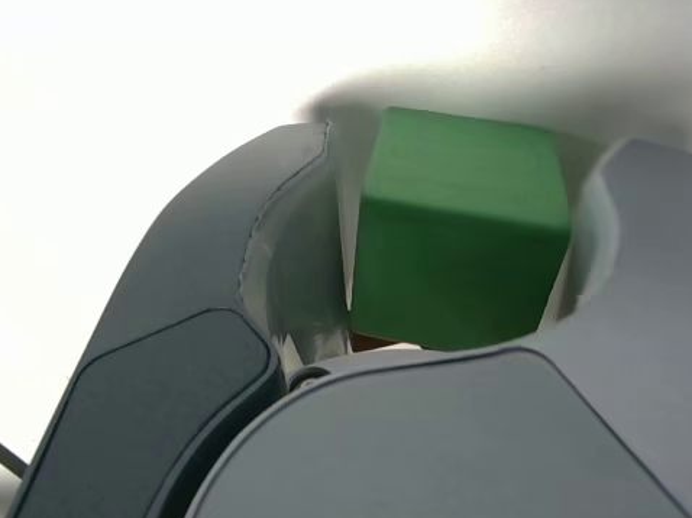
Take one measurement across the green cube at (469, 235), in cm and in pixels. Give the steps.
Real span ≈ 3.8 cm
Endpoints: (360, 219), (566, 250)
Apparent span = √((566 - 360)² + (250 - 219)²) = 208 px
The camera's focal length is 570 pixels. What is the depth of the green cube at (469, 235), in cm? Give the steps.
Depth = focal length × real span / apparent span = 570 × 3.8 / 208 = 10.4 cm
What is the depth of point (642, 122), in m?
0.129
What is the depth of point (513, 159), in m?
0.119
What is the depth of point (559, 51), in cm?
12.4
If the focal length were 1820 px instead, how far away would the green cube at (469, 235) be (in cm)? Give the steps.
Depth = focal length × real span / apparent span = 1820 × 3.8 / 208 = 33.2 cm
